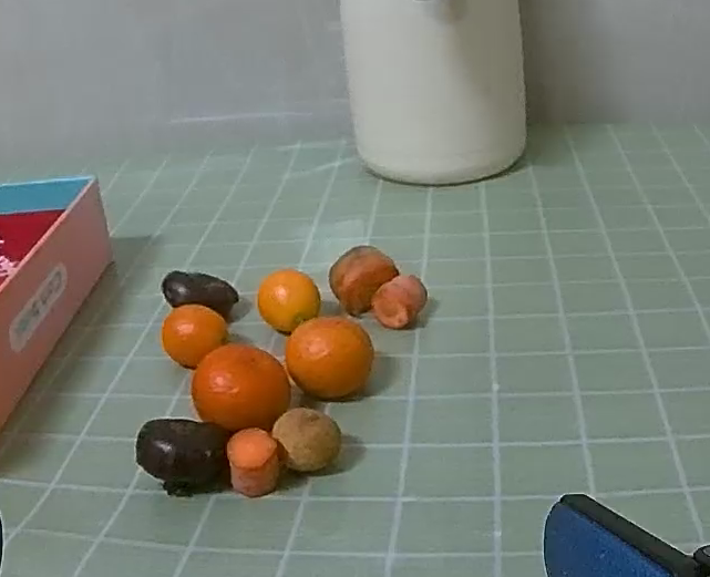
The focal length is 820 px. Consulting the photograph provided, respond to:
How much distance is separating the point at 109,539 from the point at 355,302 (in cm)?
18.3

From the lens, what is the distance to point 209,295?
430 mm

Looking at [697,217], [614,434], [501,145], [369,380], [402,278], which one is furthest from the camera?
[501,145]

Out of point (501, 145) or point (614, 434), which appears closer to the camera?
point (614, 434)

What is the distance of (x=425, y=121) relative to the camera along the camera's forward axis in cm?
55.5

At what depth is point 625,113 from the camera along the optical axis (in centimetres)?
67.9

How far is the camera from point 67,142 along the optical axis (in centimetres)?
76.4

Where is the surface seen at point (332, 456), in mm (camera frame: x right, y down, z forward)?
(-8, 66, 323)

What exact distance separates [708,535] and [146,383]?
0.26 metres

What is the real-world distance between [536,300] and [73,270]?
0.26 m

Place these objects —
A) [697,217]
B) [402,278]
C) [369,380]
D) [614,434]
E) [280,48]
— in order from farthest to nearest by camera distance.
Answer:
[280,48] > [697,217] > [402,278] > [369,380] > [614,434]

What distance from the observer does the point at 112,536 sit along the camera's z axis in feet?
0.98

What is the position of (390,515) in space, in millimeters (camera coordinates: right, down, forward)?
(14, 84, 300)

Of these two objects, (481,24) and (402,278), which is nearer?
(402,278)

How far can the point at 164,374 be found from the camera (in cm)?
40.0

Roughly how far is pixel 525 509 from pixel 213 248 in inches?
11.70

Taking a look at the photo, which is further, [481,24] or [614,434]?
[481,24]

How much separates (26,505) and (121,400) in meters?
0.08

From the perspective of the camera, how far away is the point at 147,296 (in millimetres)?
474

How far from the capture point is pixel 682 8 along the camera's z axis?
24.84 inches

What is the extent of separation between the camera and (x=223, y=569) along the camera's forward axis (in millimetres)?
280

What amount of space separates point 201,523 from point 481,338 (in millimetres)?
169

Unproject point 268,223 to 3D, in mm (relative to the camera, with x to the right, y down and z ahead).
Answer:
(-57, -44, 552)
